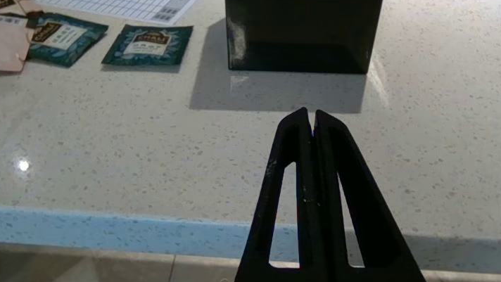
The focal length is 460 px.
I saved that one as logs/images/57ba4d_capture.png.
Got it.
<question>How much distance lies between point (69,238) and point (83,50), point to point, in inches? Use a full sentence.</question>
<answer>In the real scene, point (69,238) and point (83,50) are separated by 8.0 in, point to point.</answer>
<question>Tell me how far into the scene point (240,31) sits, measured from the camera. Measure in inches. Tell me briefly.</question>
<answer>The distance between the lens and point (240,31) is 15.6 in.</answer>
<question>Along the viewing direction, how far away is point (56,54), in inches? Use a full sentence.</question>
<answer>From where the picture was taken, point (56,54) is about 17.0 in away.</answer>
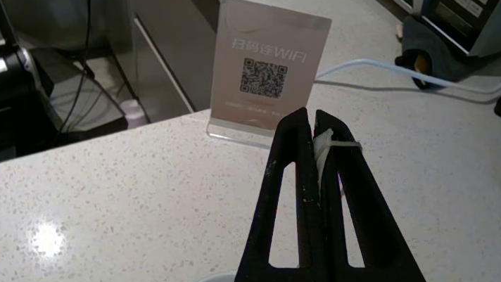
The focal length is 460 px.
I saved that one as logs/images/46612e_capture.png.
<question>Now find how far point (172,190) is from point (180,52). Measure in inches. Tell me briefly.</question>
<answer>As the crow flies, point (180,52) to point (172,190) is 26.1 in.</answer>
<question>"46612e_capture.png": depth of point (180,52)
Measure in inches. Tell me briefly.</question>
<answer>From the lens, point (180,52) is about 41.4 in away.</answer>
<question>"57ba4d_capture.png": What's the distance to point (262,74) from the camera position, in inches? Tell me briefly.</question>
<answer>The camera is separated from point (262,74) by 16.5 in.</answer>
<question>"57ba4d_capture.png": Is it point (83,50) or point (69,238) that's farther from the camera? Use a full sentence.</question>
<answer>Comparing how far point (83,50) and point (69,238) are from the camera, the farther is point (83,50).</answer>
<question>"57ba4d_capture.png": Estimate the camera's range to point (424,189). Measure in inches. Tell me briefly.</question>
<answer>Along the camera's viewing axis, point (424,189) is 12.4 in out.</answer>
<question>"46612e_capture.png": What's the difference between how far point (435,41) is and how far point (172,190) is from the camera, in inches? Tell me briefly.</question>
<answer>The range offset of point (435,41) beyond point (172,190) is 7.0 in.</answer>
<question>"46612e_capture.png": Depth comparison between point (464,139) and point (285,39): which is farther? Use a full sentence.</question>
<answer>In terms of distance to the camera, between point (464,139) and point (285,39) the larger belongs to point (464,139).</answer>
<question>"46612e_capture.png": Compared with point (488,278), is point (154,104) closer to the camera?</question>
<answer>Nope</answer>
